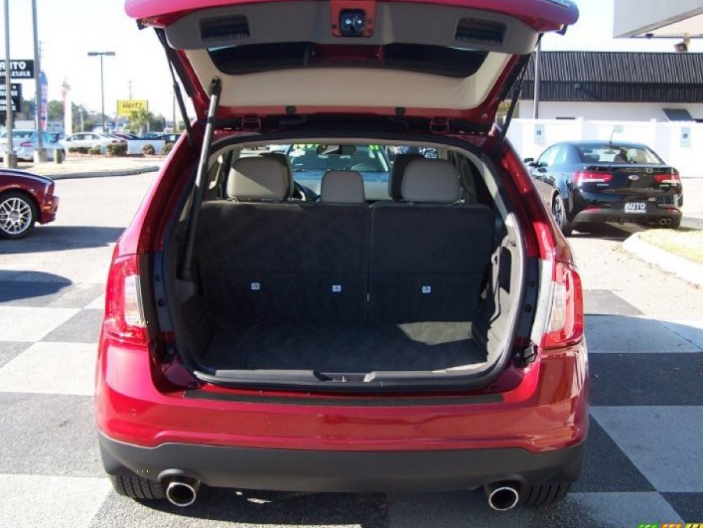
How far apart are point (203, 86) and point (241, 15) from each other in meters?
0.74

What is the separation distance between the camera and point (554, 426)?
8.74 feet

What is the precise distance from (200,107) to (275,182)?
576 millimetres

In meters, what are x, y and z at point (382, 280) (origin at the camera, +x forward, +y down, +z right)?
(3.93, 0.09, 0.16)

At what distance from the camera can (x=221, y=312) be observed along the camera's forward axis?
3.93 metres

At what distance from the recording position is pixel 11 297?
6783 mm

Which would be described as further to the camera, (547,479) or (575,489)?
(575,489)

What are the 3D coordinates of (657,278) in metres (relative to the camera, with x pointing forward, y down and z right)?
(8.29, 0.17, 3.39)

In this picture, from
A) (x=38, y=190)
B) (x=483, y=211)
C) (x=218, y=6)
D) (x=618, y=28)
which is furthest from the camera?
(x=618, y=28)

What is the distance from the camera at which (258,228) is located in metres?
3.79

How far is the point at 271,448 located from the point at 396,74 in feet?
5.80

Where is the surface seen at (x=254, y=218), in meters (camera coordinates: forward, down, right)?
(3.77, -0.23, -0.49)

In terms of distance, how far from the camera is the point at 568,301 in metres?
2.87

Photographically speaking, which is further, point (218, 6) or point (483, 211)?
point (483, 211)

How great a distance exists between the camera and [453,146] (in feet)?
11.2

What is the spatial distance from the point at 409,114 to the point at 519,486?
1.75 metres

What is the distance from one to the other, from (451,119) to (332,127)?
0.57m

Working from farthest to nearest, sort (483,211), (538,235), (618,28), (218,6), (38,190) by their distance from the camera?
1. (618,28)
2. (38,190)
3. (483,211)
4. (538,235)
5. (218,6)

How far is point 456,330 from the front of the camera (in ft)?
12.7

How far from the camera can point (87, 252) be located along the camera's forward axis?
9145mm

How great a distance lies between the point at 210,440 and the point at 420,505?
117cm

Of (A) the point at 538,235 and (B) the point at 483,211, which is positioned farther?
(B) the point at 483,211

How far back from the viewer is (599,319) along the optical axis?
6390mm
